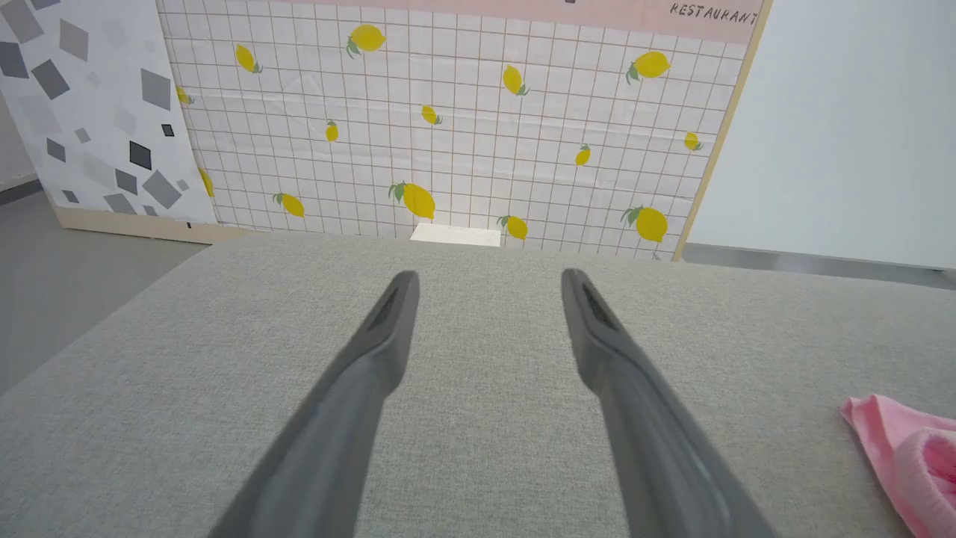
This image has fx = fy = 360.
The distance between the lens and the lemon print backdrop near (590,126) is 79.8 cm.
